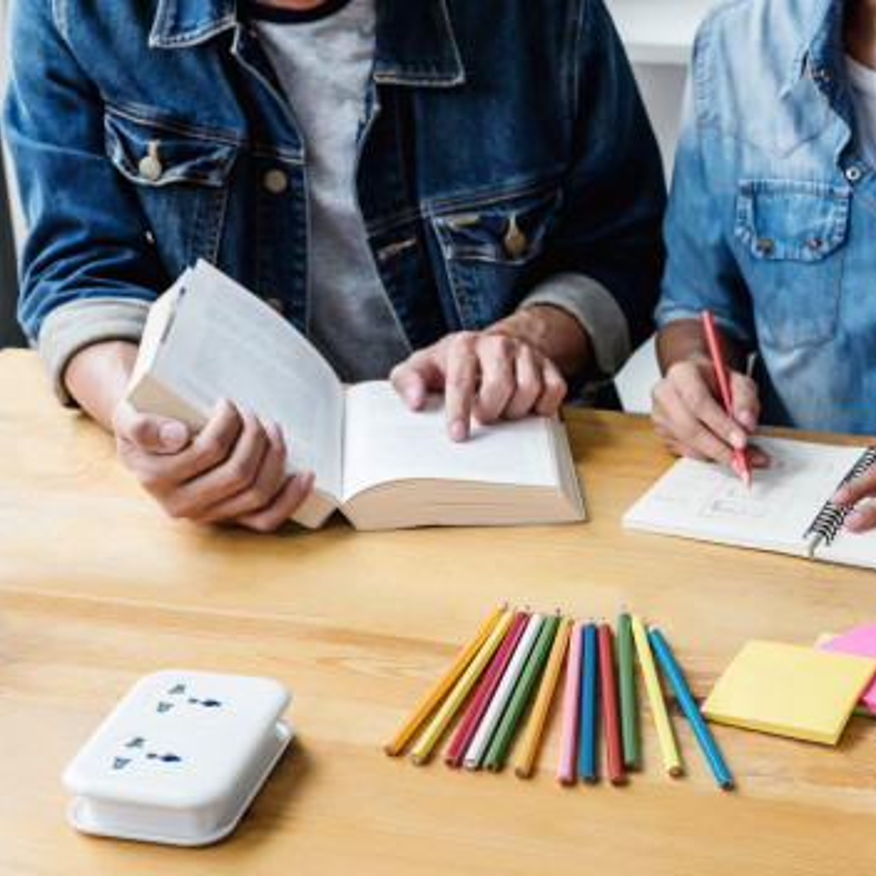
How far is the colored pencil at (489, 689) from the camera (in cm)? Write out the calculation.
Edges: (522, 611), (448, 766)
True size parallel to the image plane ≈ 11.8 cm
Size in pixels = √((522 - 448)² + (766 - 611)²) = 172 px
Focal length ≈ 1460 px
Depth = focal length · true size / size in pixels = 1460 · 11.8 / 172 = 100.2 cm
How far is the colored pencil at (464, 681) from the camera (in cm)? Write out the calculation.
Edges: (513, 611), (414, 763)
True size parallel to the image plane ≈ 12.6 cm
Size in pixels = √((513 - 414)² + (763 - 611)²) = 181 px
Depth = focal length · true size / size in pixels = 1460 · 12.6 / 181 = 101.6 cm
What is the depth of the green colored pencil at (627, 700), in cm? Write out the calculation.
Edges: (622, 609), (631, 770)
True size parallel to the image plane ≈ 11.1 cm
Size in pixels = √((631 - 622)² + (770 - 609)²) = 161 px
Depth = focal length · true size / size in pixels = 1460 · 11.1 / 161 = 100.7 cm
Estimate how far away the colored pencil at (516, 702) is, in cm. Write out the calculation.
Edges: (559, 615), (488, 770)
True size parallel to the image plane ≈ 11.7 cm
Size in pixels = √((559 - 488)² + (770 - 615)²) = 170 px
Depth = focal length · true size / size in pixels = 1460 · 11.7 / 170 = 100.5 cm
